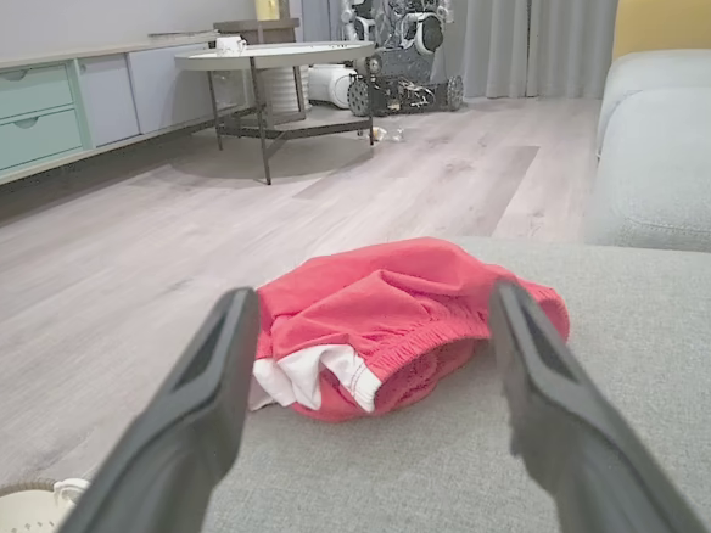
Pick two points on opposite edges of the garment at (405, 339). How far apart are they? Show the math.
Real size: about 10.1 cm
Endpoints: (386, 243), (417, 401)
Size in pixels = sqrt((417 - 386)^2 + (401 - 243)^2) = 161 px
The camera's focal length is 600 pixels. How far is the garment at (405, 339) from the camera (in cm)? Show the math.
Depth = focal length * real size / size in pixels = 600 * 10.1 / 161 = 37.6 cm
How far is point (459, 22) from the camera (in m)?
3.754
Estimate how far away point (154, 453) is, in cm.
6.9
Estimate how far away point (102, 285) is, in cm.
144.6
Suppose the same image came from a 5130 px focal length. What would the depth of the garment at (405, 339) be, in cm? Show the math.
Depth = focal length * real size / size in pixels = 5130 * 10.1 / 161 = 321.8 cm
